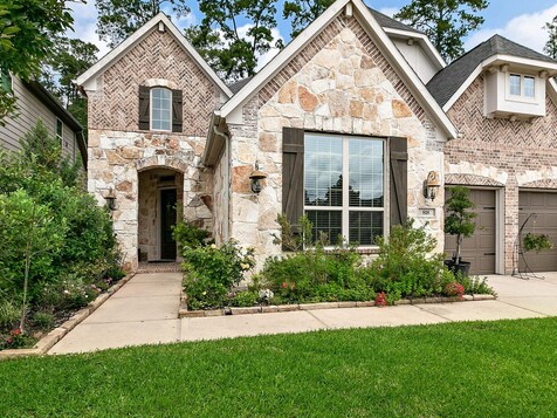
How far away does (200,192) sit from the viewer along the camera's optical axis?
412 inches

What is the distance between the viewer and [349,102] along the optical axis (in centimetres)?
670

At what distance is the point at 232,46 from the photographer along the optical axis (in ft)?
68.9

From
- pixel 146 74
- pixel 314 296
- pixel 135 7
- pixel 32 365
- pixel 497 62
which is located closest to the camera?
pixel 32 365

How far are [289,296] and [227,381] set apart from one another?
9.34 feet

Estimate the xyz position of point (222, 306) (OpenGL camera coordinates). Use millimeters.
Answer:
(-835, -1469, -5694)

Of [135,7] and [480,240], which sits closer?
[480,240]

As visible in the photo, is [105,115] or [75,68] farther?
[75,68]

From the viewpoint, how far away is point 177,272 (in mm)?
10003

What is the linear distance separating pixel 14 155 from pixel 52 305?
4.39 m

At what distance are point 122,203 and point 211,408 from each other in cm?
820

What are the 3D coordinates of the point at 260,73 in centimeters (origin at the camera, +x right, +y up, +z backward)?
(-31, 236, -629)

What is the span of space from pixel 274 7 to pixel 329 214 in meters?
19.1

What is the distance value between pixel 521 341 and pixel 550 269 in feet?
23.6

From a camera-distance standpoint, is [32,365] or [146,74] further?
[146,74]

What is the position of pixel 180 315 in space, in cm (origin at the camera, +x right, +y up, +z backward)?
(-138, -151, -536)

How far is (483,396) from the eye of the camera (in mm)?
2964

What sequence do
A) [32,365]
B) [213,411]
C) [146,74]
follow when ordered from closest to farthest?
[213,411] < [32,365] < [146,74]

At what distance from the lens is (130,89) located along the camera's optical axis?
32.6ft

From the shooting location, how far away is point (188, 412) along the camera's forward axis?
9.04 ft

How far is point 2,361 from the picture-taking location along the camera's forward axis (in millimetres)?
3753

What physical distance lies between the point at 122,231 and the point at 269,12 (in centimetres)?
1727

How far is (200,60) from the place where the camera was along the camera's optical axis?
10379 mm
